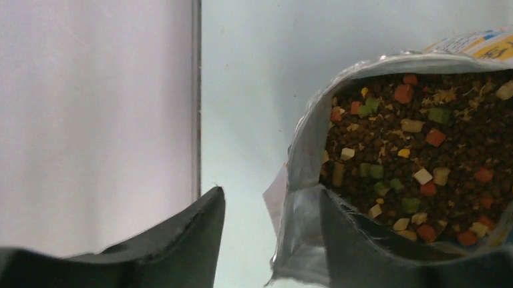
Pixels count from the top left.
<question>please estimate depth for the pet food located at x=443, y=153
a) 550 millimeters b) 255 millimeters</question>
<answer>b</answer>
<question>Tell me which way, left or right, the TCP should go for the pet food located at x=443, y=153.
a) right b) left</question>
<answer>a</answer>
